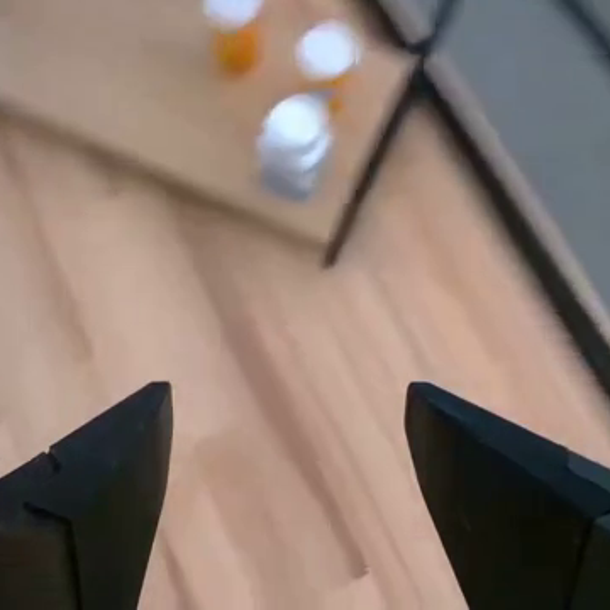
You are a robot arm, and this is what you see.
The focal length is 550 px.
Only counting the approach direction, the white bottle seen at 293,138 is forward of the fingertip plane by 314 millimeters.
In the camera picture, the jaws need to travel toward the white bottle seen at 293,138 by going up.
